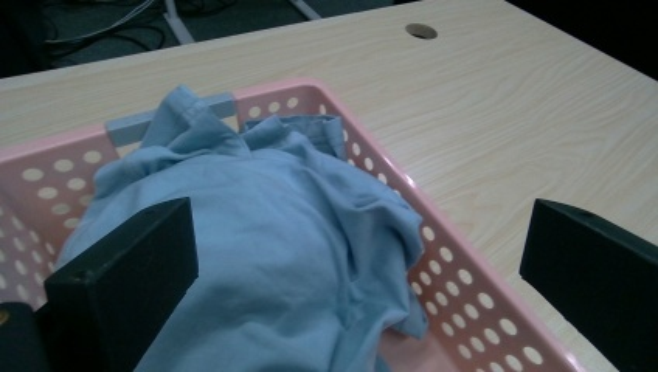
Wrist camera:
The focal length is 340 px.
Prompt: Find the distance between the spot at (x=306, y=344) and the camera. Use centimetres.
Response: Approximately 16.7 cm

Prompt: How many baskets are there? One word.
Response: One

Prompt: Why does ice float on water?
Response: Ice floats because it is less dense than liquid water.

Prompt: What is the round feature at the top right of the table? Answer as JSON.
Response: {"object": "hole"}

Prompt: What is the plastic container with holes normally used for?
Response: It is normally used for holding or carrying things such as laundry.

